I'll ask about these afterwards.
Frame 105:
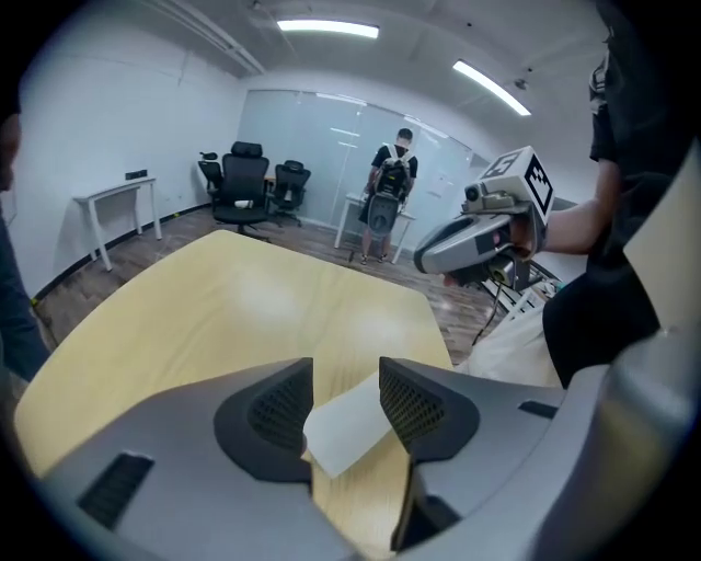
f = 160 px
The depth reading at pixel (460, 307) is 6.6 feet.
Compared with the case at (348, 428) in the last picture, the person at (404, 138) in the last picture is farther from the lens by 4.7 feet.
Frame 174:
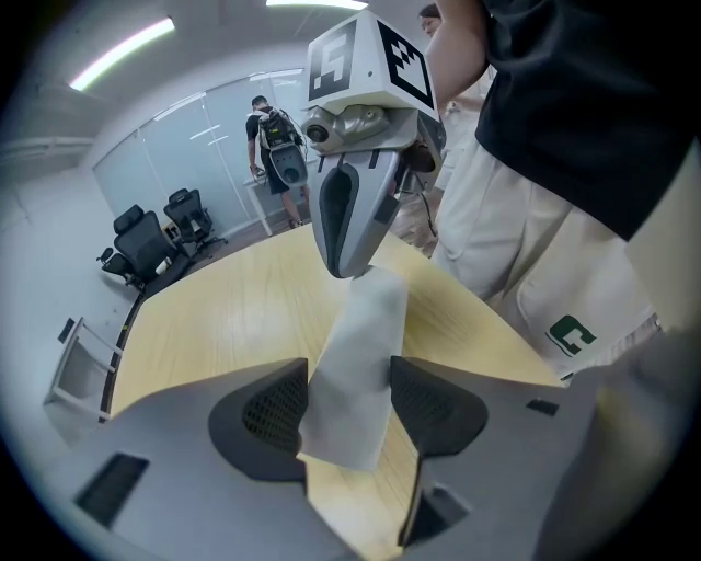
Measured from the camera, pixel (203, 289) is 0.8 feet away.
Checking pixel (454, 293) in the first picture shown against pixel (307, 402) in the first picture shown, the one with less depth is pixel (307, 402) in the first picture shown.
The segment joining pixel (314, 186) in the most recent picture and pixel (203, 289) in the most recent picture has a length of 0.9 feet.
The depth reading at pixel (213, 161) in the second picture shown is 6.7 feet.
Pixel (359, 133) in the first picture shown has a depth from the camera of 8.6 feet.
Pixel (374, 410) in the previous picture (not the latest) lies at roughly 0.5 feet from the camera.
